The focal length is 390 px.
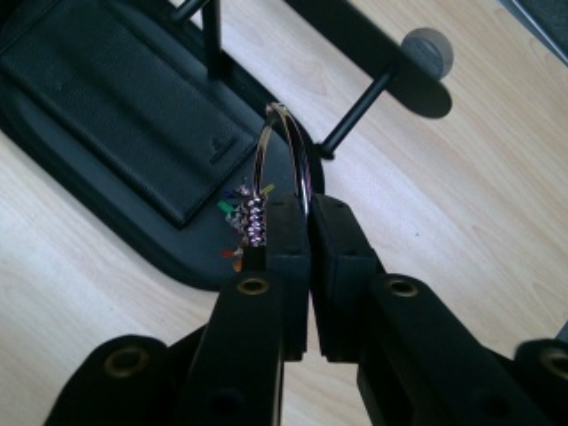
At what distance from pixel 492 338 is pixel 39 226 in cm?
38.6

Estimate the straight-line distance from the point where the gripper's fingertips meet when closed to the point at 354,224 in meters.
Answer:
0.021

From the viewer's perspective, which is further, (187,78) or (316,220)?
(187,78)

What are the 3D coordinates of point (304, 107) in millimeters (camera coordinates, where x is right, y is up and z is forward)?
(17, 88, 323)

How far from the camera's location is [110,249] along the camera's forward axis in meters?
0.298

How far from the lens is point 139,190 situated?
0.289 m

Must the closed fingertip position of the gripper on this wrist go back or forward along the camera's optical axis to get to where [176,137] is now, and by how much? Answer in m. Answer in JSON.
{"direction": "forward", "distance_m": 0.185}

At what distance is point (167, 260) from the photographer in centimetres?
30.3

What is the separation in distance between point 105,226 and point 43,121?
0.094 m

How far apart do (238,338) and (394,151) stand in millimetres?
299

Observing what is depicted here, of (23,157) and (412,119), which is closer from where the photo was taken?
(23,157)

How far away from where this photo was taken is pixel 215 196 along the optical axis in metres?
0.307

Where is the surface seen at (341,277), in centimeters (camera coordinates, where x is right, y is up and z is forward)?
(1.2, -1.4, 8.2)

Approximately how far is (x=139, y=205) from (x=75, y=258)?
6.4 cm

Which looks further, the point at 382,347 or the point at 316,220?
the point at 316,220

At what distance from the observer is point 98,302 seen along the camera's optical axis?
0.969ft

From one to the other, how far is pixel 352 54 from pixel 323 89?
0.185 m

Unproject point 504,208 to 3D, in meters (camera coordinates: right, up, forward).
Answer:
(0.195, 0.004, 0.345)

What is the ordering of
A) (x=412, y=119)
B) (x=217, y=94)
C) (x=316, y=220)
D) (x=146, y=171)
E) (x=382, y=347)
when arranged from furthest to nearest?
(x=412, y=119) > (x=217, y=94) > (x=146, y=171) > (x=316, y=220) > (x=382, y=347)

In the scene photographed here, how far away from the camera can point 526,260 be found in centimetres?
34.6

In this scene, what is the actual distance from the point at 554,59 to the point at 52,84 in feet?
1.401

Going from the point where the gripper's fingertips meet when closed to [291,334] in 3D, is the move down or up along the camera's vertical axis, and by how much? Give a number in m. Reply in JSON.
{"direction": "down", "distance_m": 0.018}

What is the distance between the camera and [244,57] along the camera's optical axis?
0.317 m

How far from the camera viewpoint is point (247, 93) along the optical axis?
31.2 centimetres

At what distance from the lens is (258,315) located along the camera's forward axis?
2.62 inches

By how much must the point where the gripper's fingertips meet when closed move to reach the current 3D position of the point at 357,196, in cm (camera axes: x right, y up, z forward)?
(5.6, 2.3, 21.4)

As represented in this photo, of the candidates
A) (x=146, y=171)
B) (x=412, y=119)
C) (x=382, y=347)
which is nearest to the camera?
(x=382, y=347)
